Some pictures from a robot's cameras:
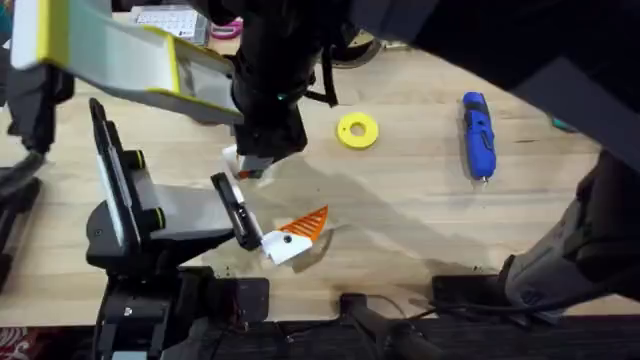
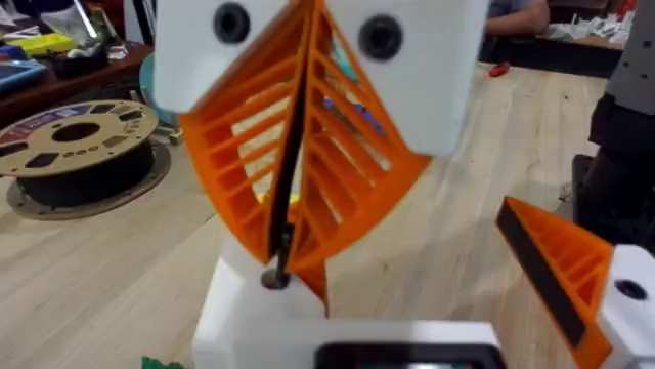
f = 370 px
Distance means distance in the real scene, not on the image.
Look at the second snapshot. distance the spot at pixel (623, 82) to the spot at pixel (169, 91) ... 39.7 centimetres.
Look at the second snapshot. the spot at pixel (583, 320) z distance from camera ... 13.8 centimetres.
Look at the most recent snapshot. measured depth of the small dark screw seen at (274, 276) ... 16.3 centimetres.
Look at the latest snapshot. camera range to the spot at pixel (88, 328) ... 32.6 centimetres.
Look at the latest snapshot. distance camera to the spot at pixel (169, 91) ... 13.0 centimetres.
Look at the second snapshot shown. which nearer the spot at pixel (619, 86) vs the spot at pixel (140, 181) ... The spot at pixel (619, 86).
